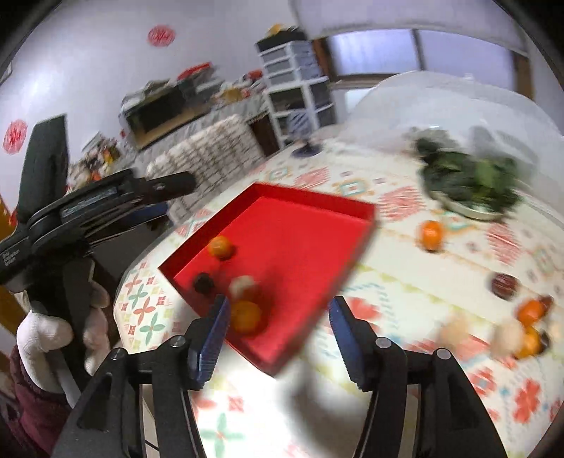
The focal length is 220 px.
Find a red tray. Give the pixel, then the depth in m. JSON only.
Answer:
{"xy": [303, 240], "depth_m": 0.295}

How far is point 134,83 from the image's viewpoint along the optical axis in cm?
103.1

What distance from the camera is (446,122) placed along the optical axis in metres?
0.33

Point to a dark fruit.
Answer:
(505, 284)

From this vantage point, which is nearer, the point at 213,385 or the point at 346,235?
the point at 213,385

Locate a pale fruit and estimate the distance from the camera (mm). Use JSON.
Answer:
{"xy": [241, 284], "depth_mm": 232}

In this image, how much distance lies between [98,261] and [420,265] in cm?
189.1

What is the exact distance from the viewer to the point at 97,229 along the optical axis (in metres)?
0.14

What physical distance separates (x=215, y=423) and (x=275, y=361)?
9.8cm

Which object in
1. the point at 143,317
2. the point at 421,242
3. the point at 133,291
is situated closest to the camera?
the point at 421,242

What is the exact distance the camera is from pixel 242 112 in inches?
51.17

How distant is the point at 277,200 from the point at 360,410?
1.109 feet

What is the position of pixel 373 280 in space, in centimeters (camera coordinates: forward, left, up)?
(22.1, -10.5, -4.2)

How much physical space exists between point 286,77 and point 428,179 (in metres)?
1.36

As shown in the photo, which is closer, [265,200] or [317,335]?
[317,335]

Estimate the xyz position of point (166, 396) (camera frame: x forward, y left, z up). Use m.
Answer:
(0.048, 0.035, -0.047)

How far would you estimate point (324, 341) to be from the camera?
192 millimetres

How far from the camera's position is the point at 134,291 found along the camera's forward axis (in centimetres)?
32.5

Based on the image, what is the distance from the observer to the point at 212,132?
0.63 meters

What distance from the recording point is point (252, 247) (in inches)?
12.39
